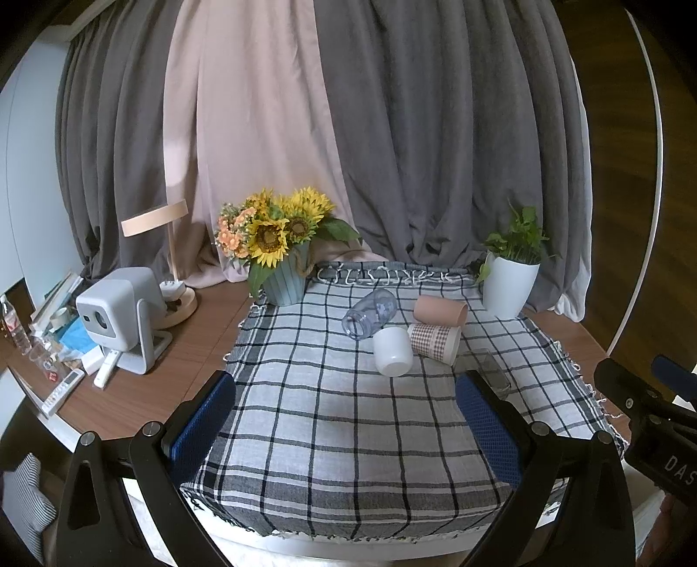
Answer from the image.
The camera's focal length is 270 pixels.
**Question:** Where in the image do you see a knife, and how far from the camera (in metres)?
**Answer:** I don't see the knife anywhere in the frame.

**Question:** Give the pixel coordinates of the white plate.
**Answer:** I don't see any white plate in this image.

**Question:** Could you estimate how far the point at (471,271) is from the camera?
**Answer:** 0.711 meters

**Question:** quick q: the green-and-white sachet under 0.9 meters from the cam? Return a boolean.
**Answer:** I can't answer that: there isn't a green-and-white sachet in the photo.

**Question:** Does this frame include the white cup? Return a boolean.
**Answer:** true

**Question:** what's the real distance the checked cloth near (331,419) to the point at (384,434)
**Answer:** 0.081 meters

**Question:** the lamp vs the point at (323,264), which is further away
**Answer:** the point at (323,264)

